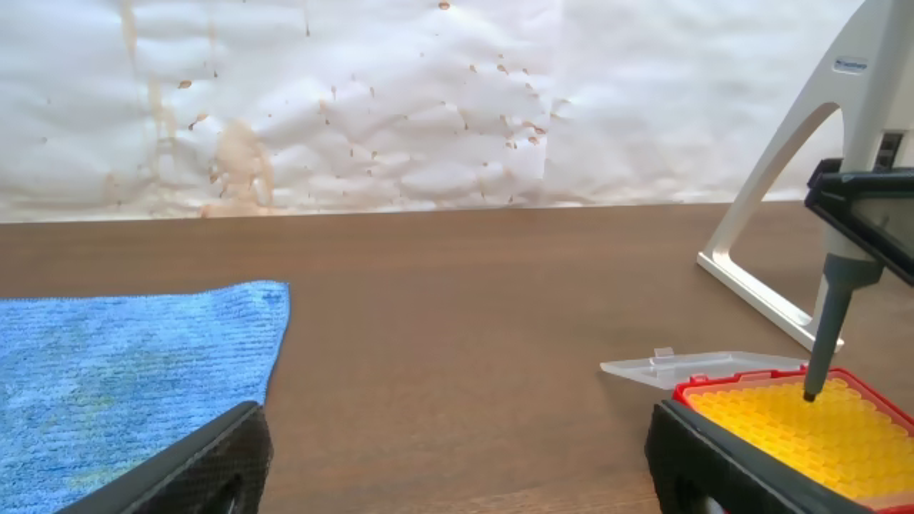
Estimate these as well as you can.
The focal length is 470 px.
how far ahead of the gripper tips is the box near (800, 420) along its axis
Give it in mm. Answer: 132
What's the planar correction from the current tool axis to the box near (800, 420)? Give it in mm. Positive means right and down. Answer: 191, 122
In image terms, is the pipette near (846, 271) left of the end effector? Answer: No
